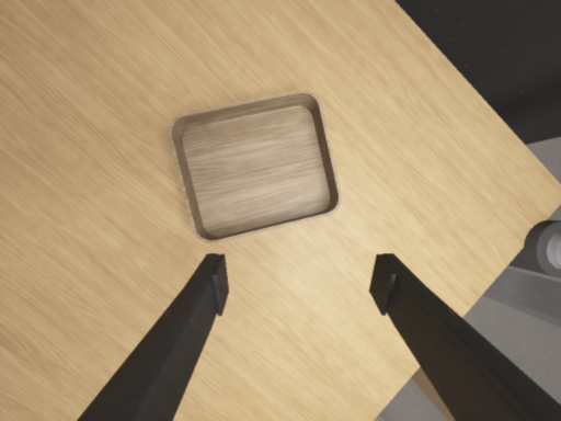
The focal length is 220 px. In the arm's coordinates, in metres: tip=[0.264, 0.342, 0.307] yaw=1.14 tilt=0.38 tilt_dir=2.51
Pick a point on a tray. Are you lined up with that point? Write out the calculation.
Tray: pixel (255, 166)
Where the gripper would land: (275, 227)
Gap right in the image: about -0.028 m
Gap up in the image: about 0.089 m
Image right, in the arm's axes = (cos(yaw), sin(yaw)) = (cos(1.14), sin(1.14)) = (0.418, 0.909)
Image up, in the arm's axes = (-sin(yaw), cos(yaw)) = (-0.909, 0.418)
Move = gap right * image right + gap up * image up = -0.028 * (0.418, 0.909) + 0.089 * (-0.909, 0.418) = (-0.093, 0.012) m
Goal = tip + move = (0.264, 0.342) + (-0.093, 0.012) = (0.171, 0.354) m
Distance to move = sqrt((-0.093)^2 + 0.012^2) = 0.094 m
Lined up (within 0.02 m)? 0.094 >= 0.02, so no
